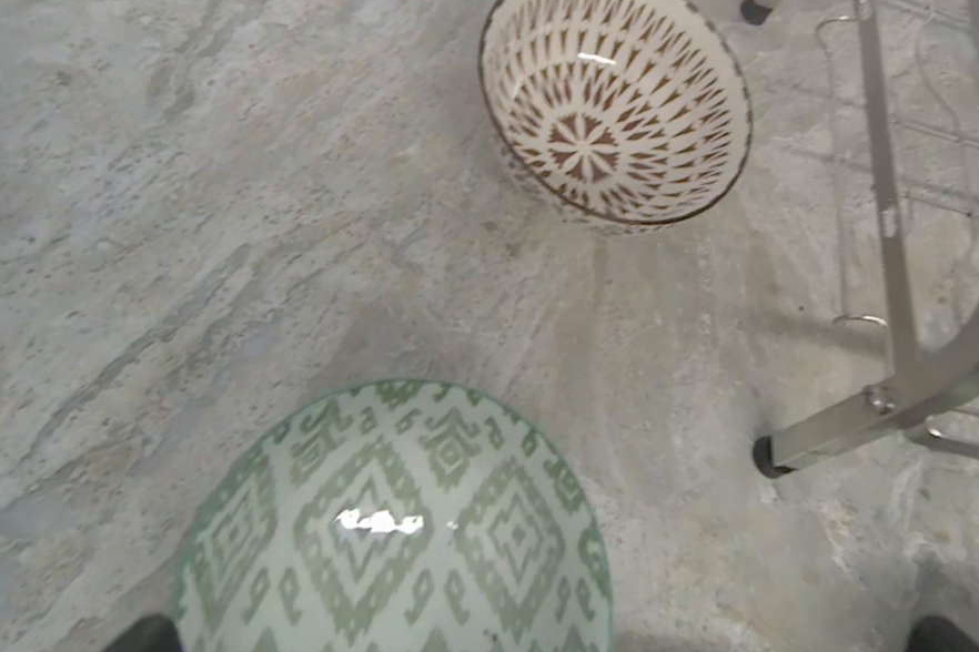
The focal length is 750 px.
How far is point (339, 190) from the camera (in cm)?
30.3
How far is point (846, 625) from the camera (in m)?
0.296
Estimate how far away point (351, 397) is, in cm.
22.2
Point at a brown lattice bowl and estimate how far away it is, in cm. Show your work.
Position in the image: (608, 69)
Edge pixels: (501, 140), (725, 45)
Apparent size = √((725 - 501)² + (140 - 45)²) = 243 px
Physical size ≈ 10.3 cm
Depth = focal length · physical size / apparent size = 750 · 10.3 / 243 = 31.8 cm
